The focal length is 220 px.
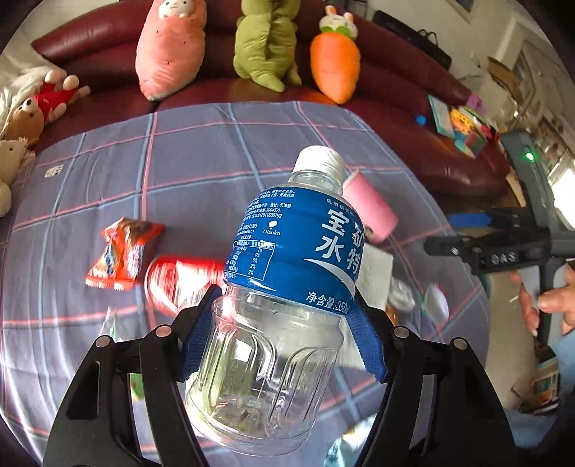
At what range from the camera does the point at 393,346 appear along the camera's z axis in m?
0.066

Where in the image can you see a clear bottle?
(273, 323)

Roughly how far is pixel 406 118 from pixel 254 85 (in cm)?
82.0

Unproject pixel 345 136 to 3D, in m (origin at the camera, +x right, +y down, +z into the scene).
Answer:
(0.144, -0.219, 0.449)

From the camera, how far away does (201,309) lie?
0.086 meters

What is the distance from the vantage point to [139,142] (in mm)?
310

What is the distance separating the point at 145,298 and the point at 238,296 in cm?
16.2

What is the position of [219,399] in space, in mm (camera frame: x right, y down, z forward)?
(-28, 74, 75)

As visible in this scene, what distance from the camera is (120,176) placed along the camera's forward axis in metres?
0.262

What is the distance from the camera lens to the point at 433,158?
0.716m

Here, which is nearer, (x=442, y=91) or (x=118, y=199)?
(x=118, y=199)

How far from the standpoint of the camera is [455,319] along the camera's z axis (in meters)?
0.252

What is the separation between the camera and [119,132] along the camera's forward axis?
0.316 metres

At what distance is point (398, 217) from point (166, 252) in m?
0.352

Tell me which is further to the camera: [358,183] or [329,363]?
[358,183]

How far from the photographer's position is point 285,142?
1.248 feet

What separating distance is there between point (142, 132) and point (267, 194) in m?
0.382

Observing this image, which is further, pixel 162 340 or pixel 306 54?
pixel 306 54
